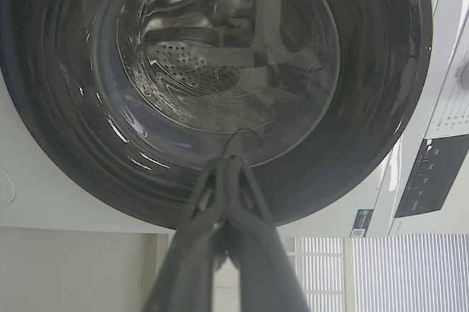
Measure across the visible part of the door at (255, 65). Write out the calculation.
True size ≈ 49.1 cm
Edge pixels: (0, 65), (427, 65)
Apparent size = 427 − 0 = 427 px
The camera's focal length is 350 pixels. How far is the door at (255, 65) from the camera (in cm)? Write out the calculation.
Depth = focal length × true size ÷ apparent size = 350 × 49.1 ÷ 427 = 40.2 cm
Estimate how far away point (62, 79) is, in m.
0.417
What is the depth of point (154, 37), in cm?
45.7
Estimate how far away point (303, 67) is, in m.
0.445
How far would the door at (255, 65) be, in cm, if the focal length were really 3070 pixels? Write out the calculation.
Depth = focal length × true size ÷ apparent size = 3070 × 49.1 ÷ 427 = 353.0 cm
